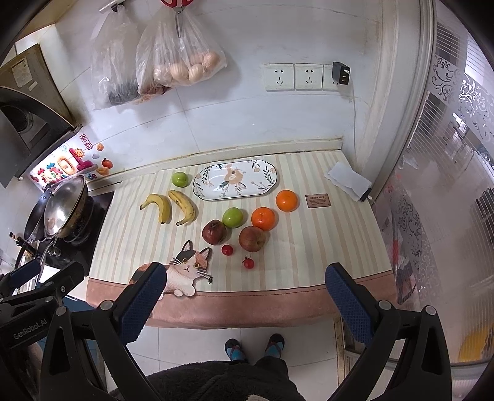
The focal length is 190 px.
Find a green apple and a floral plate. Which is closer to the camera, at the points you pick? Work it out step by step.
Green apple: pixel (234, 216), depth ≈ 50.7 cm
Floral plate: pixel (247, 177), depth ≈ 62.4 cm
Comparison: 50.7 < 62.4
Closer: green apple
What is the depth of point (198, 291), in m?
0.442
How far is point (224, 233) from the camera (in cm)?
49.0
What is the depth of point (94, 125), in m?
0.497
